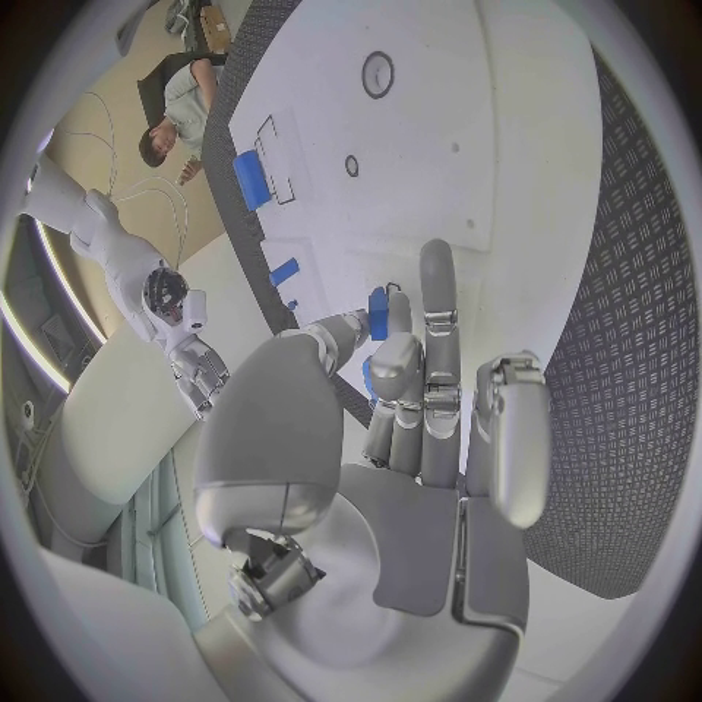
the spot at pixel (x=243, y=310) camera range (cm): 141.9
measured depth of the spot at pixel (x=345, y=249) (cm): 16.5
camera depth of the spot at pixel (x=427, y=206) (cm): 8.9
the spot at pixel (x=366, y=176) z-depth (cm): 10.5
